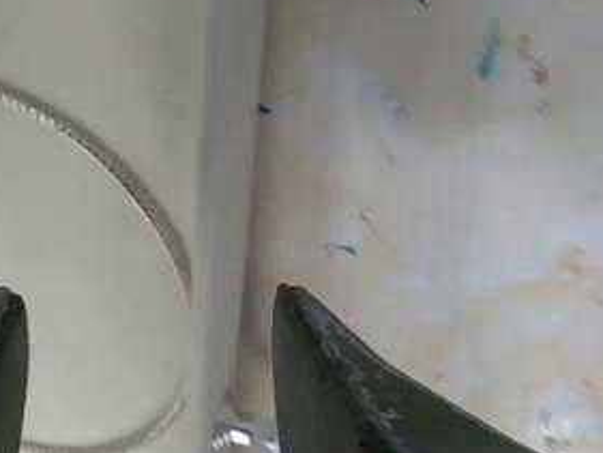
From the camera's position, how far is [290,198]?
0.190m

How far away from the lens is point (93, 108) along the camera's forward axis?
19.0 cm

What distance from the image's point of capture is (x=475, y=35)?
0.163 m

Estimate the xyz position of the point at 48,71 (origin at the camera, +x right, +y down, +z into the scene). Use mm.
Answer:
(-53, -32, 188)

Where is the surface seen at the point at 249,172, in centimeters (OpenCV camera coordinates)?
(-1.1, -1.1, 18.7)

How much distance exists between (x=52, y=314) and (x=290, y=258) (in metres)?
0.068

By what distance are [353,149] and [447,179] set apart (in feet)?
0.060

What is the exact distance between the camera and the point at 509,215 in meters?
0.179

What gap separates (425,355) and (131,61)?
0.087 m

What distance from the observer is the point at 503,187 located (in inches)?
6.96

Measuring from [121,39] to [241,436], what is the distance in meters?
0.103

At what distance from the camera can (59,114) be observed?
0.193 meters

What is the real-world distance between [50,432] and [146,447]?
2.9 cm

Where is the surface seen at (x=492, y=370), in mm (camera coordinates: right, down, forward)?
(38, 29, 200)

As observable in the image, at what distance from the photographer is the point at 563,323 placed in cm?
18.9

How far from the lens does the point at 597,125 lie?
16.6 cm

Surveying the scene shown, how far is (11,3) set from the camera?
18.1 centimetres

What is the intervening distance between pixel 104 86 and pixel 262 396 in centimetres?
8.3
